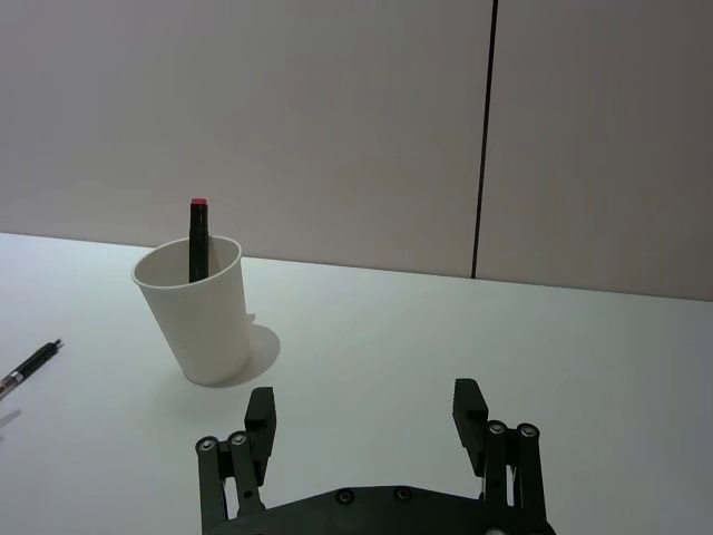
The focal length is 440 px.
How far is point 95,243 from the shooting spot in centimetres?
65.8

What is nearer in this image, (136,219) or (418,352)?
(418,352)

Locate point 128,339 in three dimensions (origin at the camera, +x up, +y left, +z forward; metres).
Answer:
(-0.076, 0.240, 0.463)

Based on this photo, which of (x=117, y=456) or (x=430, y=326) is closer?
(x=117, y=456)

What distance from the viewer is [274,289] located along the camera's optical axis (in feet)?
1.748

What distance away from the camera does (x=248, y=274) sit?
565 millimetres

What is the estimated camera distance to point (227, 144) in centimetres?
52.7

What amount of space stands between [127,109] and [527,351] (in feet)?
1.765

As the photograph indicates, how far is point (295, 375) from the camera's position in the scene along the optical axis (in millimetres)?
407

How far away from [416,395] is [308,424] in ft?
0.314

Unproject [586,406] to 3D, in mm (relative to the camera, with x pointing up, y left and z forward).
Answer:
(-115, -193, 363)

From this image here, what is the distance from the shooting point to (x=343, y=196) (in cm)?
52.3

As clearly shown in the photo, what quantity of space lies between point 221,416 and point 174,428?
0.038 meters

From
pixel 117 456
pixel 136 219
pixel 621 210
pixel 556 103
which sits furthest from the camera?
pixel 136 219

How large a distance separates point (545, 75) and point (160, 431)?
0.461m

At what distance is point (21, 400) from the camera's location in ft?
1.301

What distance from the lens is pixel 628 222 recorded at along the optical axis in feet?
1.464

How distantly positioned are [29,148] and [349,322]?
0.519 meters

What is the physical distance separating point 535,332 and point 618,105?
0.742 feet

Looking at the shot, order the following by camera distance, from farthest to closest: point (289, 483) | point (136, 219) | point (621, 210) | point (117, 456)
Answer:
point (136, 219) > point (621, 210) > point (117, 456) > point (289, 483)

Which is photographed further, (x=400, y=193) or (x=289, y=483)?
(x=400, y=193)

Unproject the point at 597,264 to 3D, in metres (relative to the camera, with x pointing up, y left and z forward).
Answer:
(0.004, -0.267, 0.479)

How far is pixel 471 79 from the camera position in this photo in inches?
16.59
